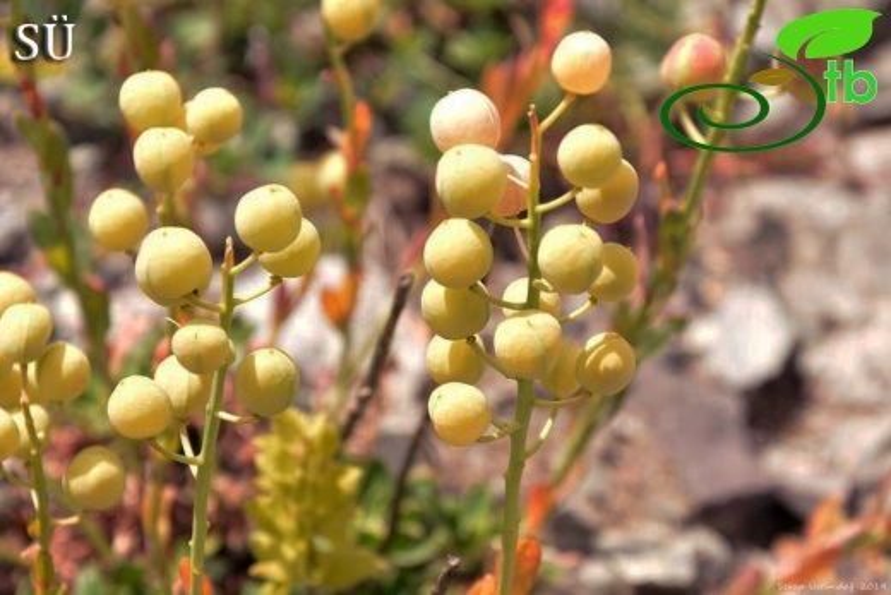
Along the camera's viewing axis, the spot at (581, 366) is 188mm out.
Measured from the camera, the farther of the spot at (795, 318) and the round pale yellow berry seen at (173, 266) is the spot at (795, 318).
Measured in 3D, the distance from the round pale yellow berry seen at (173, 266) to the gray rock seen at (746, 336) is 206mm.
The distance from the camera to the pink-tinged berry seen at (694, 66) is 231mm.
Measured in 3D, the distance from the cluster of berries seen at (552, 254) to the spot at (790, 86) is 66mm.
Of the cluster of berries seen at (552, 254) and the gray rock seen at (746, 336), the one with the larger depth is the gray rock.
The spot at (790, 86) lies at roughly 235mm from the camera.
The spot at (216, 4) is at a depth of 419mm.
